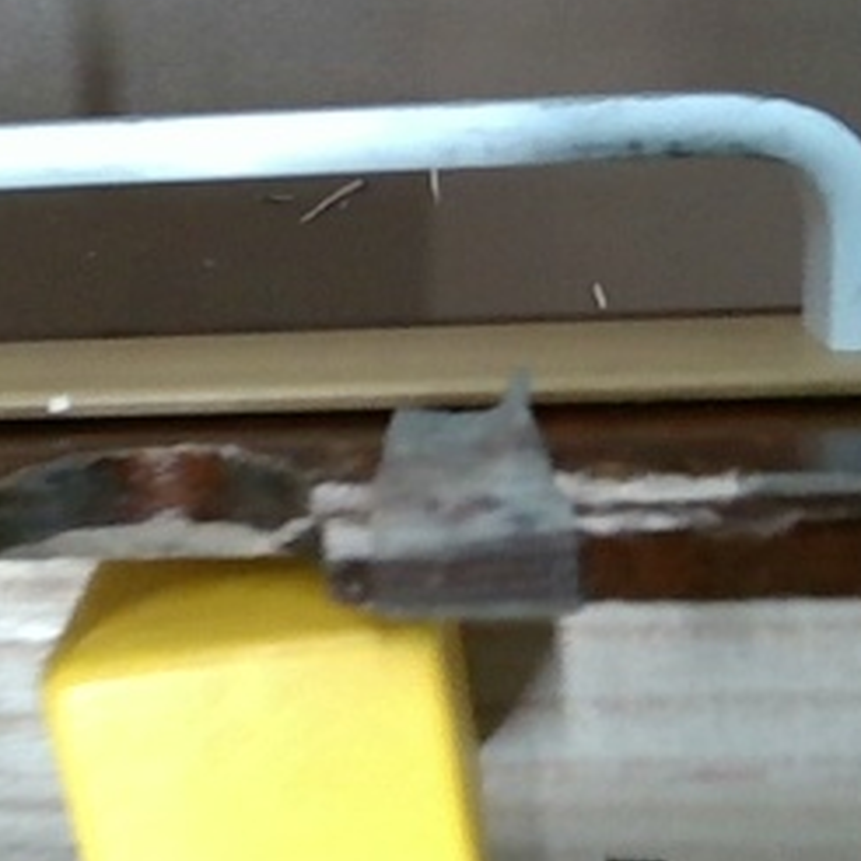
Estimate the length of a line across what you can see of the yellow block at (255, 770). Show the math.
True span ≈ 5.3 cm
Edge pixels: (63, 789), (474, 749)
Span in pixels = sqrt((474 - 63)^2 + (789 - 749)^2) = 413 px
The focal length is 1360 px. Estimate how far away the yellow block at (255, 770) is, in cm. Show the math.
Depth = focal length * true span / span in pixels = 1360 * 5.3 / 413 = 17.5 cm
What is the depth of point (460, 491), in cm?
13.6
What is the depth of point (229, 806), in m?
0.171
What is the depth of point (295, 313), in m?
0.323
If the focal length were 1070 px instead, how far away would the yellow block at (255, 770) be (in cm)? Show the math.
Depth = focal length * true span / span in pixels = 1070 * 5.3 / 413 = 13.7 cm
